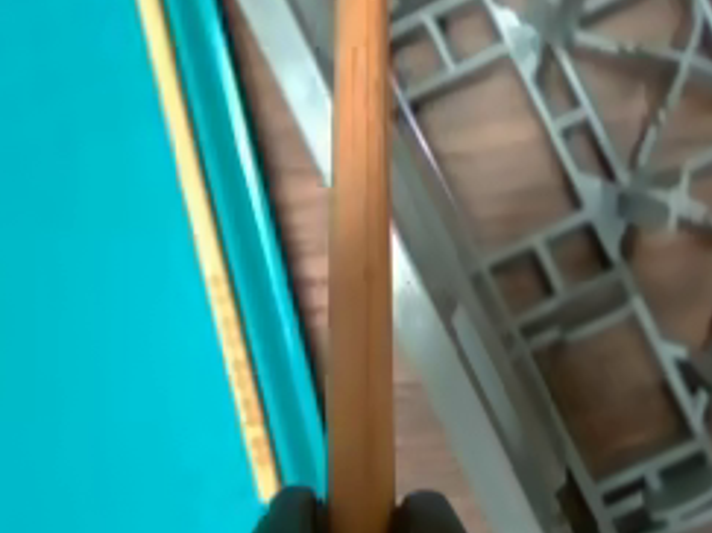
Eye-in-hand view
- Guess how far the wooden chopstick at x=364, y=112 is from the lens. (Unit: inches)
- 4.2 in
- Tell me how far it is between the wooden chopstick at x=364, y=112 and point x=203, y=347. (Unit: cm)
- 20.8 cm
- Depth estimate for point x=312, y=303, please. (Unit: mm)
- 295 mm
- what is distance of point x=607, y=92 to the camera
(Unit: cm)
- 27.5 cm
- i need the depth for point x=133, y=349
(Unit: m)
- 0.308 m
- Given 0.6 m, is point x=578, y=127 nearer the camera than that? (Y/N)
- Y
